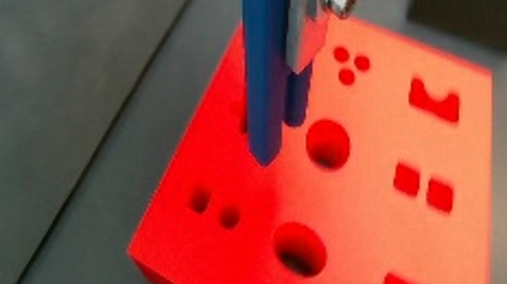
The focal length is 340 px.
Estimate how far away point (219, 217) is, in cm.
25.1
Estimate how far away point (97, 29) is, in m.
0.33
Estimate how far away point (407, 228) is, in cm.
24.2
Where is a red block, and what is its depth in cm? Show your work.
Position in the image: (363, 247)
Edges: (157, 196), (489, 202)
Apparent size = sqrt((489 - 157)**2 + (202 - 196)**2) = 332 px
Real size ~ 24.5 cm
Distance from the camera = focal length * real size / apparent size = 340 * 24.5 / 332 = 25.1 cm
